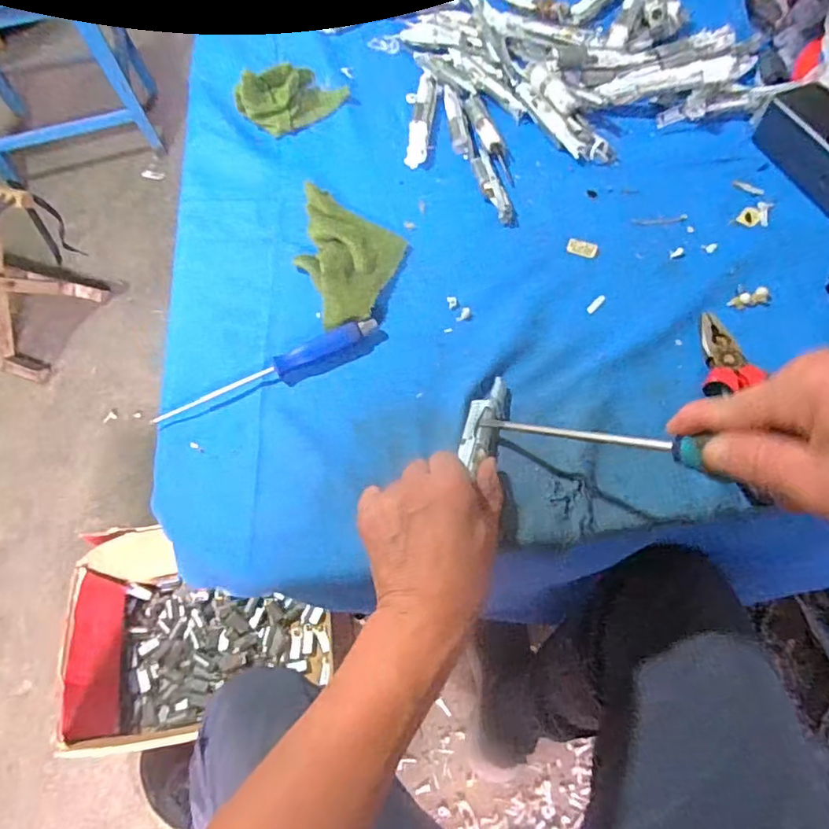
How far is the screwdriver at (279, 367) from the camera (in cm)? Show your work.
Opposite edges: (159, 423), (369, 319)
Physical span across the view ≈ 19.1 cm
Span in pixels = sqrt((369 - 159)^2 + (423 - 319)^2) = 234 px
Focal length ≈ 560 px
Distance = focal length * physical span / span in pixels = 560 * 19.1 / 234 = 45.7 cm
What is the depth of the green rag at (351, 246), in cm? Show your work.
Opposite edges: (304, 188), (408, 249)
Physical span across the view ≈ 10.8 cm
Span in pixels = sqrt((408 - 304)^2 + (249 - 188)^2) = 121 px
Distance = focal length * physical span / span in pixels = 560 * 10.8 / 121 = 50.0 cm
